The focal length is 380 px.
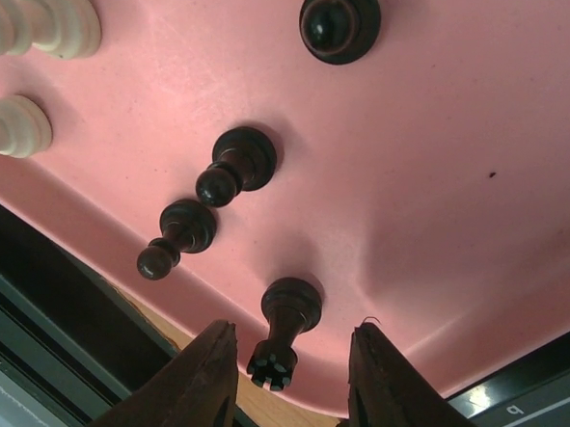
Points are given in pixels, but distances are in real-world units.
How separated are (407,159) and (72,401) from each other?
18.6 centimetres

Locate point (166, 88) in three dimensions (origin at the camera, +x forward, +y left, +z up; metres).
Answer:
(0.091, 0.029, 0.030)

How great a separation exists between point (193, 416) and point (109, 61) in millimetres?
81

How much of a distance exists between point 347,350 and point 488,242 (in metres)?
0.053

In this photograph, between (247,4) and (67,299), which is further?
(67,299)

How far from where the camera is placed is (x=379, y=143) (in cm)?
8.5

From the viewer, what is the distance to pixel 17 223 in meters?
0.146

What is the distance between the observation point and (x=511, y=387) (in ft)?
0.301

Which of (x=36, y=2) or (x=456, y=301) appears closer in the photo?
(x=36, y=2)

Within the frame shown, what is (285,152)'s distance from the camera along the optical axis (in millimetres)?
91

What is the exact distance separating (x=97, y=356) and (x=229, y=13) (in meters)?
0.145

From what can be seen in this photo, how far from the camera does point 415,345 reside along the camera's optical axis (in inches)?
4.24

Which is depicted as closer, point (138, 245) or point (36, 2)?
point (36, 2)

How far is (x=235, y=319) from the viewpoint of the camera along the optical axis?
11.8cm

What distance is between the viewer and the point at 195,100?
91mm

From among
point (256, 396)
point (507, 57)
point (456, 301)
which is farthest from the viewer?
point (256, 396)

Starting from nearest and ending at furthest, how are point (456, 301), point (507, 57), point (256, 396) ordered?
point (507, 57)
point (456, 301)
point (256, 396)

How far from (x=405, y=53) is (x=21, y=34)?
0.246 feet

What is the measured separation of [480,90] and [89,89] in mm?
92

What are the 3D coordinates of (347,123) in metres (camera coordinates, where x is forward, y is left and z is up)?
(0.084, -0.014, 0.020)

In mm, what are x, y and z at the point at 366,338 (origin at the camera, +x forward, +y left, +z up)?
(80, -17, -27)

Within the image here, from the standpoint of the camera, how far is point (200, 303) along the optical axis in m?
0.116

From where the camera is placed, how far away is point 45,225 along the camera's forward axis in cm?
10.6
